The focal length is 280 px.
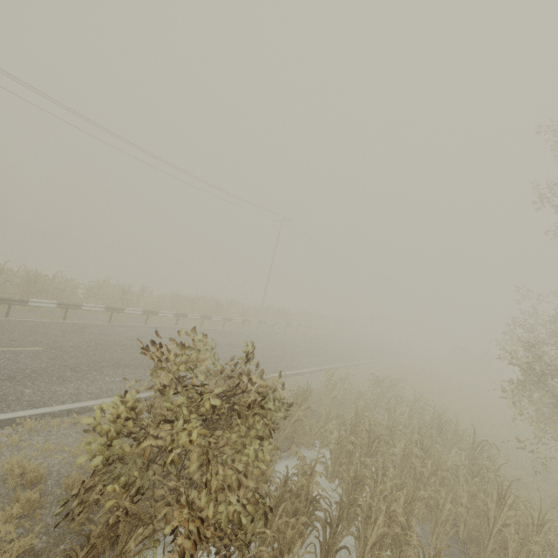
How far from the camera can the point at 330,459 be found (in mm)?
7617

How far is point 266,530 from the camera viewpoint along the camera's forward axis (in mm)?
4051

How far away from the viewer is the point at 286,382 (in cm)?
1369

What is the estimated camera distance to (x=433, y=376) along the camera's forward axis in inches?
1031

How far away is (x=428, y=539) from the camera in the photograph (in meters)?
6.73

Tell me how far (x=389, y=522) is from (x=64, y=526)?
578cm

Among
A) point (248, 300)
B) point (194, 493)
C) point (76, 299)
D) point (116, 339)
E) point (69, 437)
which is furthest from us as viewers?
point (248, 300)

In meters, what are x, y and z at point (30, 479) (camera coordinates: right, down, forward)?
(-4.42, 3.55, 4.95)

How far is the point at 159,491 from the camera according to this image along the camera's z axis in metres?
4.26

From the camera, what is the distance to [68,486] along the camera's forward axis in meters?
5.10

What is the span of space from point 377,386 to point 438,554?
9.47 meters

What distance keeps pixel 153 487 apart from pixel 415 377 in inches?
831

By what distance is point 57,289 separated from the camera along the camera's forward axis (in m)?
14.4

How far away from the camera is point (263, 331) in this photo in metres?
23.7

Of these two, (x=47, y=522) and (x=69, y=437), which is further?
(x=69, y=437)

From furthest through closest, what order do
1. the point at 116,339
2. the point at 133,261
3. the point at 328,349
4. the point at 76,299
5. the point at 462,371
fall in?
1. the point at 133,261
2. the point at 462,371
3. the point at 328,349
4. the point at 76,299
5. the point at 116,339

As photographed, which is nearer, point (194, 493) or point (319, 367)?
point (194, 493)

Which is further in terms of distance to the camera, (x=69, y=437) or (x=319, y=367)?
(x=319, y=367)

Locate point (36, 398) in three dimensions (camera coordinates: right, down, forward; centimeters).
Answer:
(-612, 302, 703)
